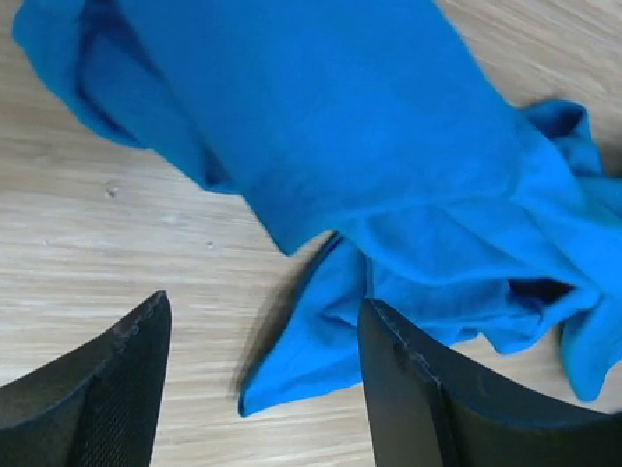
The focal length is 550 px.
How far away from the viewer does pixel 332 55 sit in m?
0.144

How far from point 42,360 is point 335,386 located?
14.2 centimetres

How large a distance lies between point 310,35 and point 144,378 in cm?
9.2

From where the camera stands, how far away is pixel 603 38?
10.46 inches

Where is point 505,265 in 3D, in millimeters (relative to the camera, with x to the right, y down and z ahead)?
(78, 13, 225)

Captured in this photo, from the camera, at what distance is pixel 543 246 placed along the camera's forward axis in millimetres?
212

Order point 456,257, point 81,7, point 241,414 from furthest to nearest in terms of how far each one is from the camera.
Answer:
1. point 241,414
2. point 456,257
3. point 81,7

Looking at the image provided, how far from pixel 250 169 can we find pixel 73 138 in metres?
0.062

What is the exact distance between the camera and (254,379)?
247 millimetres

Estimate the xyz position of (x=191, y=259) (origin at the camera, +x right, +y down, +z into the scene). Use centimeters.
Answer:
(-4.6, 1.0, 20.8)

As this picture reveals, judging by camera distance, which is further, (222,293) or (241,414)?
(241,414)

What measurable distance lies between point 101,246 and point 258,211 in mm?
70

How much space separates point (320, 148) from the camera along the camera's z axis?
0.486 ft

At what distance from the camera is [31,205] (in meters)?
0.168

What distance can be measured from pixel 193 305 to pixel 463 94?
0.421 ft

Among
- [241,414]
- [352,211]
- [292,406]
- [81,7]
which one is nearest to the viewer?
[81,7]

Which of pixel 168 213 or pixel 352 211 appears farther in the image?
pixel 168 213

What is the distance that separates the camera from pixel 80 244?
0.182 meters

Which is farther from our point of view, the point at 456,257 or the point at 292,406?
the point at 292,406

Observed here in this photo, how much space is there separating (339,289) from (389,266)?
1.87 inches

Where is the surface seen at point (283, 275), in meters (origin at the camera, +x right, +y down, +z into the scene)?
(-0.012, 0.018, 0.235)

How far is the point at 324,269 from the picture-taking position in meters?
0.237

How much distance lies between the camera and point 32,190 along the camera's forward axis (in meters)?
0.167
